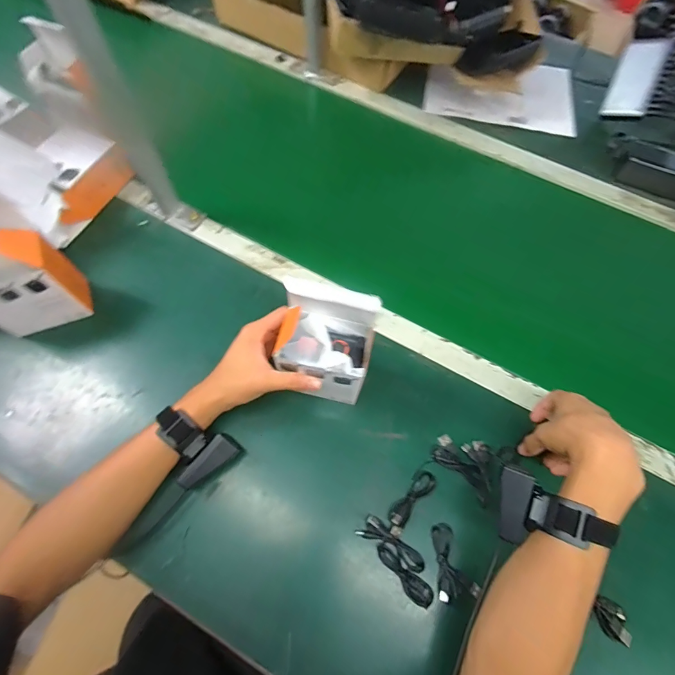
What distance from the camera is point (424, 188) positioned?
2.537ft

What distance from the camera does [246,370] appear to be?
421 millimetres

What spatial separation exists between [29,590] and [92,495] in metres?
0.089

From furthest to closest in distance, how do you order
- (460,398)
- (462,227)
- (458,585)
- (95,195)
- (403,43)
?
(462,227), (403,43), (95,195), (460,398), (458,585)

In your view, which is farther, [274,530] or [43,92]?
[43,92]

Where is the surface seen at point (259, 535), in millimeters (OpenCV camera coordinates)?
(-89, 225, 431)

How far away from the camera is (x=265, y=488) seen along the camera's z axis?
1.471ft

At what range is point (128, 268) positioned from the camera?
56.2cm

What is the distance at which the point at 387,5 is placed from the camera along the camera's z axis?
0.586 m

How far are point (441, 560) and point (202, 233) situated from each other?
552 millimetres

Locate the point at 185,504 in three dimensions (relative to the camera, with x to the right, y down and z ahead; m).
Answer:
(-0.171, 0.188, 0.425)

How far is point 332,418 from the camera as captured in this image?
0.483 meters

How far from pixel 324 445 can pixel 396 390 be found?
0.387ft

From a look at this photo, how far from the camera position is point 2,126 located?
58.1 cm

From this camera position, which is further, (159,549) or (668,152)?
(668,152)

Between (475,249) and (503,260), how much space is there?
0.194 feet

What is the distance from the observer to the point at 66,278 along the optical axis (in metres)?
0.464

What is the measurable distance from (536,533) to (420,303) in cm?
53.0

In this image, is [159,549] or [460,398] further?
[460,398]

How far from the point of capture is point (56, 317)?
0.491 m

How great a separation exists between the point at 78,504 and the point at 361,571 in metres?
0.298

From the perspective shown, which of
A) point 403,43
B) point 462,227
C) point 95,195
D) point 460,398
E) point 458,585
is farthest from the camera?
point 462,227

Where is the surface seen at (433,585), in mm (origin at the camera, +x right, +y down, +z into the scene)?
(104, 270, 411)
